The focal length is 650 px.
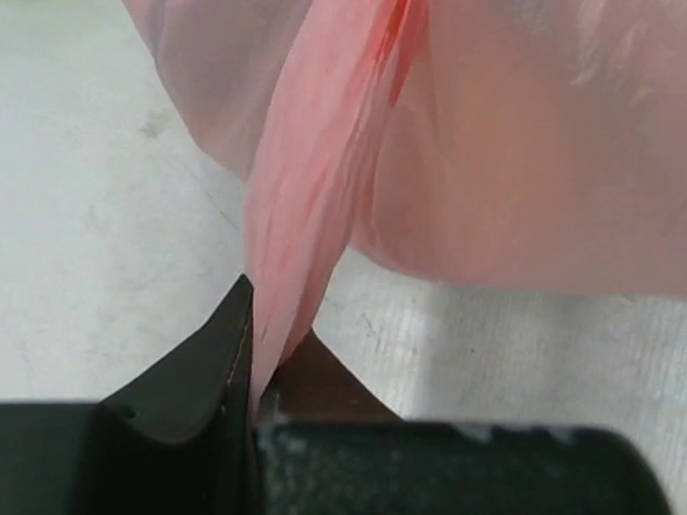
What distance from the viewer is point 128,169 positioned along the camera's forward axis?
36.2cm

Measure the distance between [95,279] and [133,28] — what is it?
15.0cm

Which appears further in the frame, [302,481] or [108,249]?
[108,249]

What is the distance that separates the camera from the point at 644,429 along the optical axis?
292 mm

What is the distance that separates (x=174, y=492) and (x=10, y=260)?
0.375 meters

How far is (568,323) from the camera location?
0.303 meters

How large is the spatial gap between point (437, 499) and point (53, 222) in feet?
1.252

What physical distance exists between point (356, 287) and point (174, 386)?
0.244 metres

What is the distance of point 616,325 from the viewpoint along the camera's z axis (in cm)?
29.9

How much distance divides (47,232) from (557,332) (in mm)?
282

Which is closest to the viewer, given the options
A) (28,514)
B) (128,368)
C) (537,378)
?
(28,514)

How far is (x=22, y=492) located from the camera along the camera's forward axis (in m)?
0.030

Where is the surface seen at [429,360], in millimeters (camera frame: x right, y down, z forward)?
(40, 48, 315)

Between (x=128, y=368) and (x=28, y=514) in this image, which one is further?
(x=128, y=368)

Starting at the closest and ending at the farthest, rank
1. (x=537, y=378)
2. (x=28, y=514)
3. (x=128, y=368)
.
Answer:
(x=28, y=514) → (x=537, y=378) → (x=128, y=368)

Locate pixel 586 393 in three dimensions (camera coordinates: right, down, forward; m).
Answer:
(0.106, 0.059, 0.299)

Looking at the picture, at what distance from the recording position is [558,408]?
0.301 metres

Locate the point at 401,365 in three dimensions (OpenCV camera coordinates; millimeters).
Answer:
(27, 51, 317)

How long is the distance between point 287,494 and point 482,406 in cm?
29.0

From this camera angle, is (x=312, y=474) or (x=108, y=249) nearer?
(x=312, y=474)

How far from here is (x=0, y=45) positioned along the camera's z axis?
0.392m

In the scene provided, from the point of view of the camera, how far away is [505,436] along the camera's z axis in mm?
34

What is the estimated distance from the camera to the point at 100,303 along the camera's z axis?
35.7 centimetres
